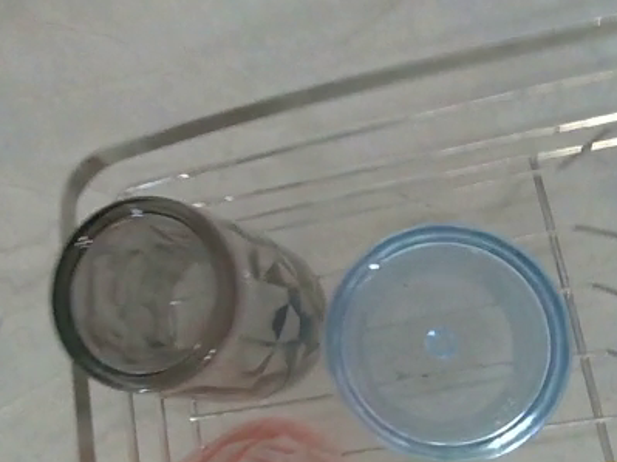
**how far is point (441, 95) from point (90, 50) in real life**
22.7 centimetres

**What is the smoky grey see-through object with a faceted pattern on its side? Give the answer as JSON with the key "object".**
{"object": "cup"}

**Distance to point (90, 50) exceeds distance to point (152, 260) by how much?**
21.7 centimetres

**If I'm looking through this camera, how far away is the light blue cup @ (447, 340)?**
16.4 centimetres

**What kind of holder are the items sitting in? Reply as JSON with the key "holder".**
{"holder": "wire rack"}

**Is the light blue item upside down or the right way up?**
It looks upside down, with its round base facing the camera.

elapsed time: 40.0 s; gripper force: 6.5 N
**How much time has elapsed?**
The elapsed time is 40.0 s.

